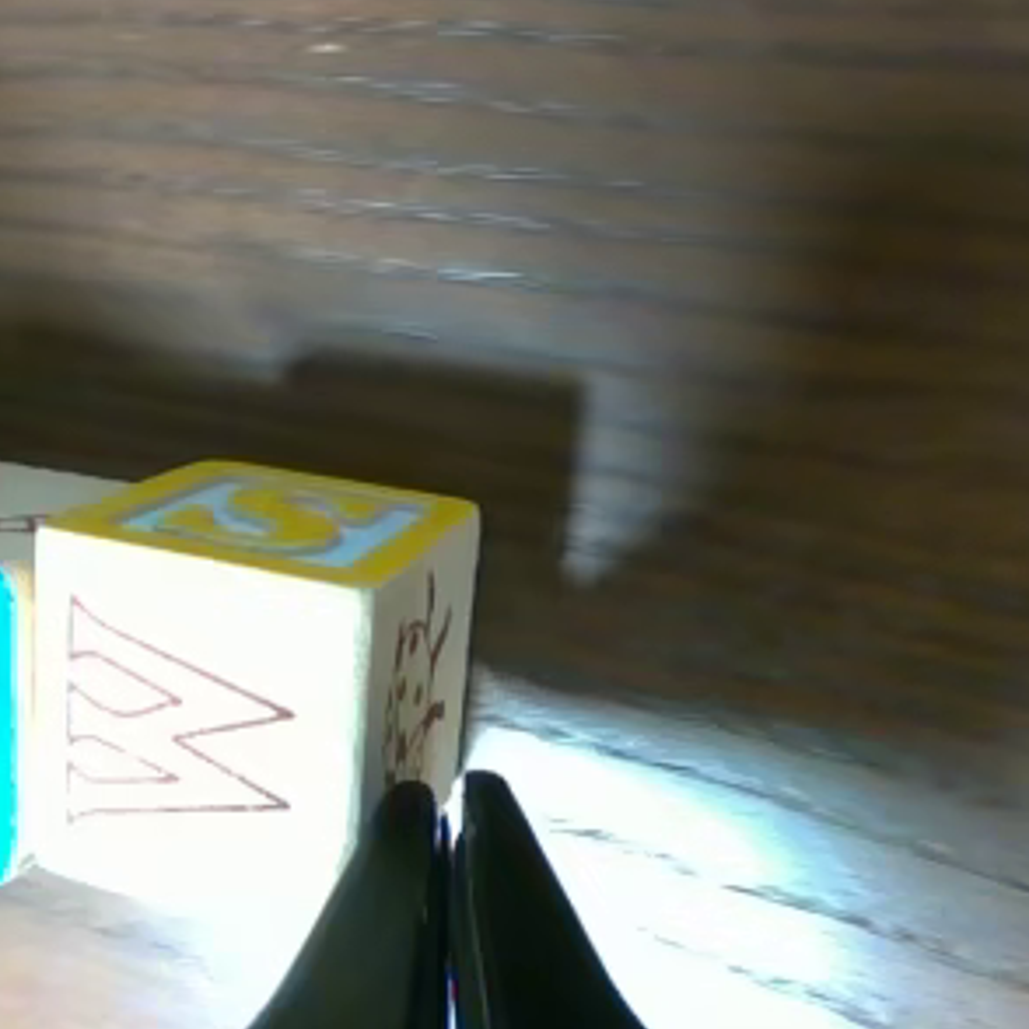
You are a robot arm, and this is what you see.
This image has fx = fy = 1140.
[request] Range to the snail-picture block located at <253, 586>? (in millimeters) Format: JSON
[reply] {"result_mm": 83}
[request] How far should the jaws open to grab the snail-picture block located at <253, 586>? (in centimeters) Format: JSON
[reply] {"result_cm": 3.7}
